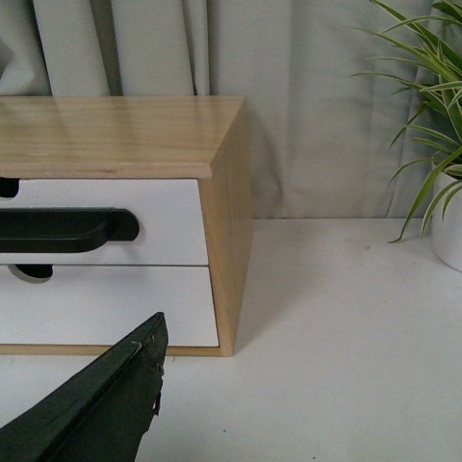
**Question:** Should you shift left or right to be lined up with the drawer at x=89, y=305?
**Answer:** Left.

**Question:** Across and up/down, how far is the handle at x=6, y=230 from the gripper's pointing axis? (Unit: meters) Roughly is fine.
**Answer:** Left 0.22 meters, then down 0.07 meters.

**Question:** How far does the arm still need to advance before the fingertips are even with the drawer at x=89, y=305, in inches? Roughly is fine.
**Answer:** 8 inches.

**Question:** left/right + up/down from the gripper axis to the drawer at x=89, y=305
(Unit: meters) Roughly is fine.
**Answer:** Left 0.19 meters, then down 0.16 meters.

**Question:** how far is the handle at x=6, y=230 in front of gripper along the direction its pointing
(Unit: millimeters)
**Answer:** 173 millimeters.

